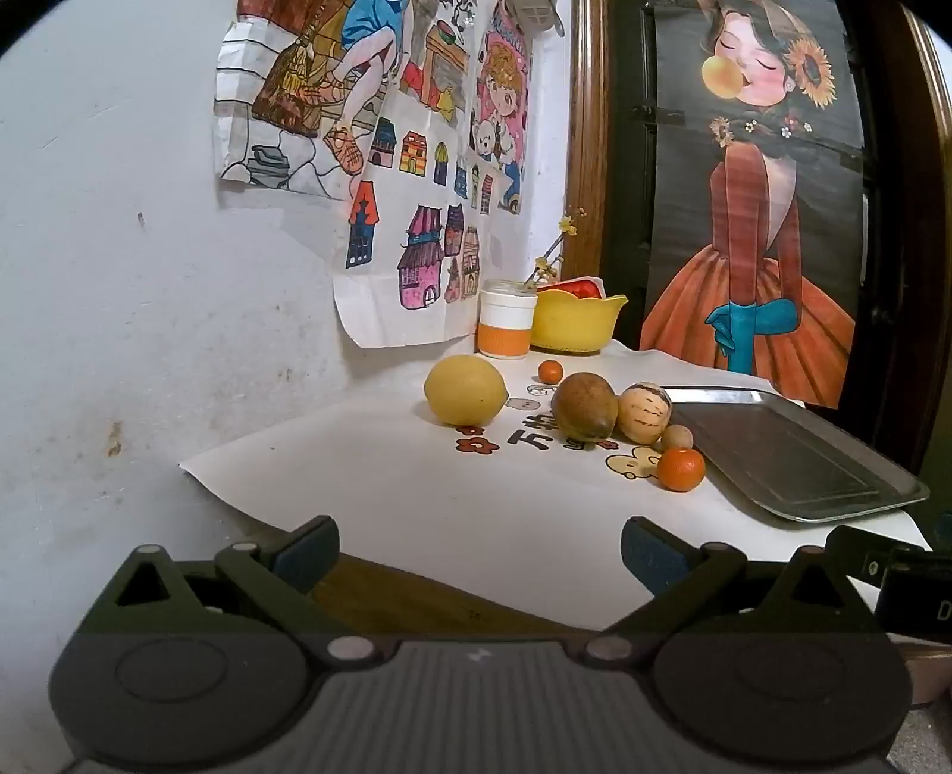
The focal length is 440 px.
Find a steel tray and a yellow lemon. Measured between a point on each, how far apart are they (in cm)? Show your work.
Steel tray: pixel (795, 463), depth ≈ 31.6 cm
Yellow lemon: pixel (464, 388), depth ≈ 33.1 cm
Gap across the image ≈ 29.6 cm
Depth gap = 33.1 - 31.6 = 1.5 cm
Straight-line distance = √(gap across the image² + depth gap²) = √(29.6² + 1.5²) = 29.6 cm
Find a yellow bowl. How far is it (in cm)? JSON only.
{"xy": [566, 323], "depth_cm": 66.6}
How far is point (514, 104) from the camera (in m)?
0.619
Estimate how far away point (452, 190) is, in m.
0.466
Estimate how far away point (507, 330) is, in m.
0.619
